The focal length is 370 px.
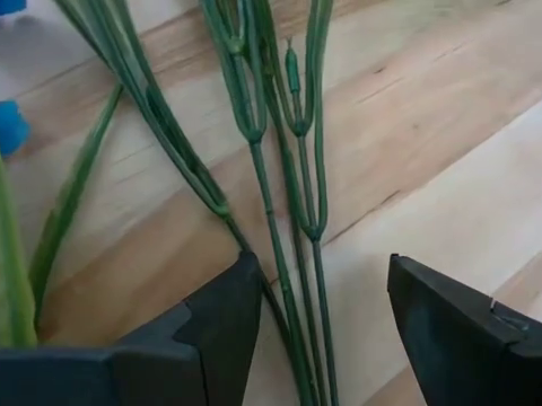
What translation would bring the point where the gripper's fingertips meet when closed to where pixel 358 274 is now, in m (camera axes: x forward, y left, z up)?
(0.004, -0.011, -0.002)

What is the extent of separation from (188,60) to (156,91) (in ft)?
0.047

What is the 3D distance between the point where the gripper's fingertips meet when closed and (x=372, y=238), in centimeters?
1.8

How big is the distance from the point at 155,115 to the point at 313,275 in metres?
0.067

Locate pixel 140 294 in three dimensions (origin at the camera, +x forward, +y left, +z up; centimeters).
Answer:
(10.5, 3.7, -2.6)

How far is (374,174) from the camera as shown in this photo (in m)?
0.116

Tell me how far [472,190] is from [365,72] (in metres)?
0.054

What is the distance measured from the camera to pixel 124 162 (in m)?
0.108

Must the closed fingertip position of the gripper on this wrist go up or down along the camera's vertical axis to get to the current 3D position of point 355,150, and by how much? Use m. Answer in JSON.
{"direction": "up", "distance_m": 0.037}

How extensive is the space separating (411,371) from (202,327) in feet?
0.260

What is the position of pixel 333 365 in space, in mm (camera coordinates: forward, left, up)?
(108, -19, -49)

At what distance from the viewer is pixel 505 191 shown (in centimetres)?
12.1

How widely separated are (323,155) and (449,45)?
62 millimetres

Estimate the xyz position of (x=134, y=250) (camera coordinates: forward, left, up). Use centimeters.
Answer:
(10.6, 3.9, -1.4)

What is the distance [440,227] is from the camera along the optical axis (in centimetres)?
11.7

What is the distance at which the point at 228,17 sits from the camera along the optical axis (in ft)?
0.363

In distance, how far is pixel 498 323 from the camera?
63 mm

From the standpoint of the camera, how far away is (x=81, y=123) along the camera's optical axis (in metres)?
0.109

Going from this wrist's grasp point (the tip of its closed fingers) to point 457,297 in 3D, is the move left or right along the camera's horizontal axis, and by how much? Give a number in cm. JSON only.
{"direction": "right", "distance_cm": 2.2}

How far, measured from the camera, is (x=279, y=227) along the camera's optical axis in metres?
0.111

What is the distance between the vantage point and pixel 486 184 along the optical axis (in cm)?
12.0

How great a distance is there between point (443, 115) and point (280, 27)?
0.062 meters
